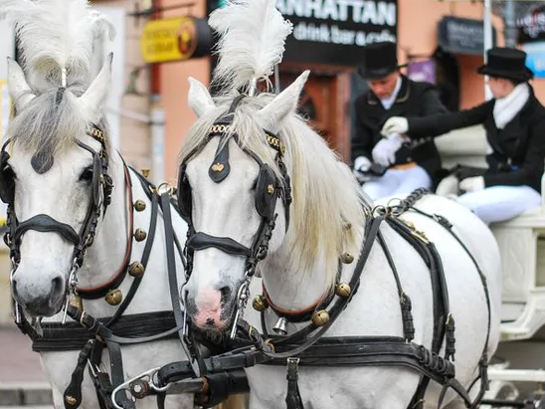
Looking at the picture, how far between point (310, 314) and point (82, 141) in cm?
104

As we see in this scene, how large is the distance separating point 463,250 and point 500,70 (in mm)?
2621

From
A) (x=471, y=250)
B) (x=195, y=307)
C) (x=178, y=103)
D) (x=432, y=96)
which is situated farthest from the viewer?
(x=178, y=103)

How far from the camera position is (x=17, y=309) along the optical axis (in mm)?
8289

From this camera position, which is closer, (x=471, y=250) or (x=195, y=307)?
(x=195, y=307)

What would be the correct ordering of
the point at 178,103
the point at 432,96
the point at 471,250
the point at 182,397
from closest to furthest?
the point at 182,397 → the point at 471,250 → the point at 432,96 → the point at 178,103

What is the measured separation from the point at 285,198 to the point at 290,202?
0.39 ft

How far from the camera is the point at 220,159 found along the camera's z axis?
7393 millimetres

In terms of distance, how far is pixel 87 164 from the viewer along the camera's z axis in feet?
26.9

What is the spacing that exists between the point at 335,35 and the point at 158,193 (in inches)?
821

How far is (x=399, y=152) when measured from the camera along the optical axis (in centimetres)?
1318

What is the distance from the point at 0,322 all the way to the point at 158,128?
3.52 metres

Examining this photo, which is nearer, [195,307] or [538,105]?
[195,307]

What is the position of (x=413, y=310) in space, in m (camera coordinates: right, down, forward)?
(0.54, 0.41, 8.82)

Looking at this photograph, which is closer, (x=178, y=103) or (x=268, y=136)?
(x=268, y=136)

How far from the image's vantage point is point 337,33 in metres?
30.5

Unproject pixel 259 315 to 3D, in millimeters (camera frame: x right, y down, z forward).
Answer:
(-51, 425, 8706)

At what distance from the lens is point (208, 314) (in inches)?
277

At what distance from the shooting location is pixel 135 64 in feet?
91.8

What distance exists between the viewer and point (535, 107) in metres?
12.9

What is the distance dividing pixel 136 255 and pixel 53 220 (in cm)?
140

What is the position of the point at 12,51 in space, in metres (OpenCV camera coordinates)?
(-2.83, -1.67, 24.87)

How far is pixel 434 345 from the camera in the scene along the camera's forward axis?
30.4 ft
